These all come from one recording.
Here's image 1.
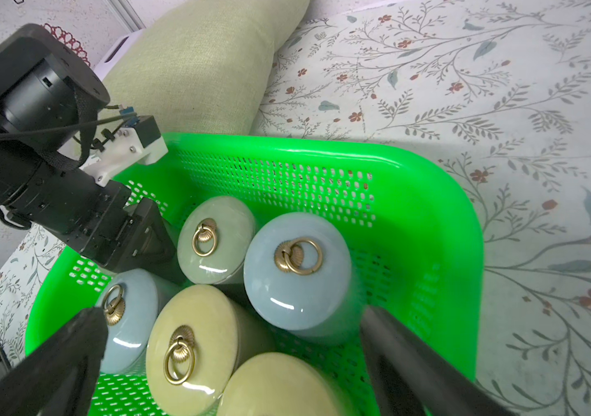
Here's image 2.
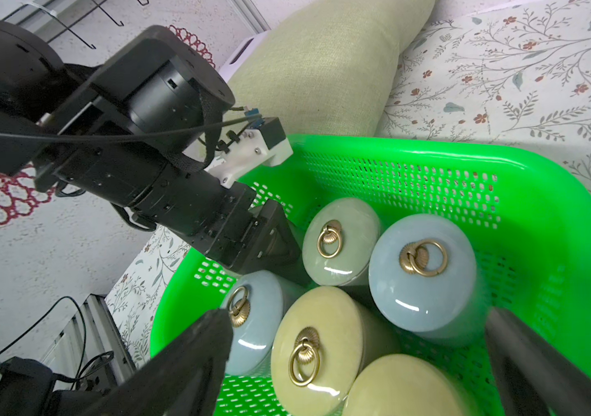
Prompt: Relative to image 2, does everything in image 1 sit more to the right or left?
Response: Left

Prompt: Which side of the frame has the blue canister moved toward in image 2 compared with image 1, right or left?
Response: Right

